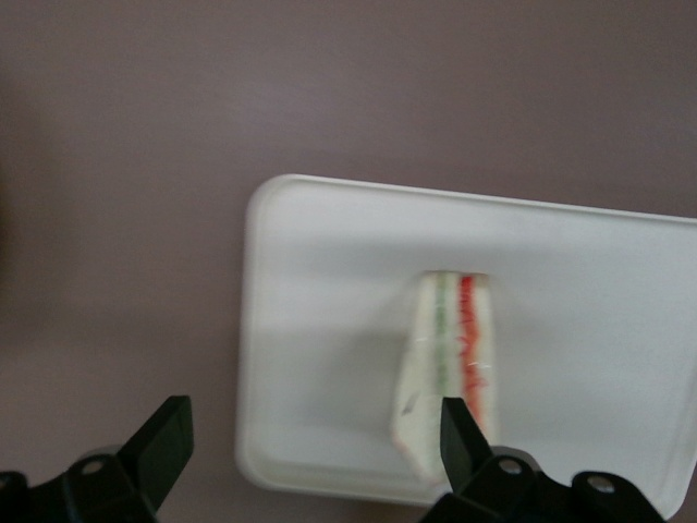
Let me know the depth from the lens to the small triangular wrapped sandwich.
about 320mm
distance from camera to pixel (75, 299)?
about 344mm
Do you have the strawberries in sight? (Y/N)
N
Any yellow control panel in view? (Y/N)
N
